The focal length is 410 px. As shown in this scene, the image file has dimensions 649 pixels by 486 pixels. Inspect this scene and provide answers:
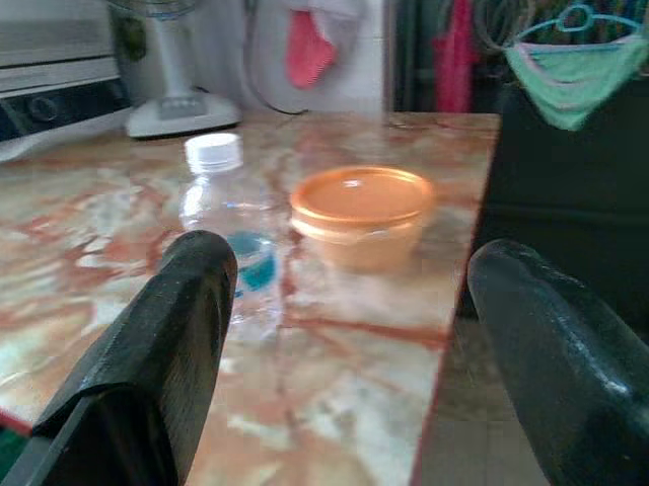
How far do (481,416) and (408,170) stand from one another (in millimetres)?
750

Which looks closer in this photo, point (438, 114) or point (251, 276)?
point (251, 276)

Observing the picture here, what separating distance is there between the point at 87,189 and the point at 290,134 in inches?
14.49

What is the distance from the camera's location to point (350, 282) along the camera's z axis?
1.085ft

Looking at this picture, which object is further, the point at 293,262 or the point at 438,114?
the point at 438,114

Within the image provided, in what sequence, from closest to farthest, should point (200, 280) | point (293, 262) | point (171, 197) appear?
1. point (200, 280)
2. point (293, 262)
3. point (171, 197)

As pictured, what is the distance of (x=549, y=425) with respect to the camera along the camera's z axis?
0.069 metres

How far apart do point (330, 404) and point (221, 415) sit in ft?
0.197

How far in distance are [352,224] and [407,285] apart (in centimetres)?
6.9

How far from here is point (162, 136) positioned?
841 mm

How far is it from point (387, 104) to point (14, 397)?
0.984 meters

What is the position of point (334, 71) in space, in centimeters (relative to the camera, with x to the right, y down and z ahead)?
(1.7, -42.1, 101.4)

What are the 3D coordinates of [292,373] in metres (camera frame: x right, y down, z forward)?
(-0.021, 0.081, 0.248)

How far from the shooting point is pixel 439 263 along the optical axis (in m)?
0.348

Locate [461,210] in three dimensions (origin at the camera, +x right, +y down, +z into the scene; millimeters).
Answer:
(144, -33, 436)

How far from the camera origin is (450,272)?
0.334 m

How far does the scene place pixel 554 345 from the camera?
0.066 metres

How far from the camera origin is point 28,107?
2.936 ft

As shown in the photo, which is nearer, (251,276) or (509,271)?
(509,271)

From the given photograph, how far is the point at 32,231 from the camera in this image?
46.4 centimetres

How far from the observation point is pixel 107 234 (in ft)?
1.457

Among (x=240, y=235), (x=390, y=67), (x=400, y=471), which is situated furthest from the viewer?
(x=390, y=67)

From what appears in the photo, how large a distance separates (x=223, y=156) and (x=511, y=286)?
0.598ft
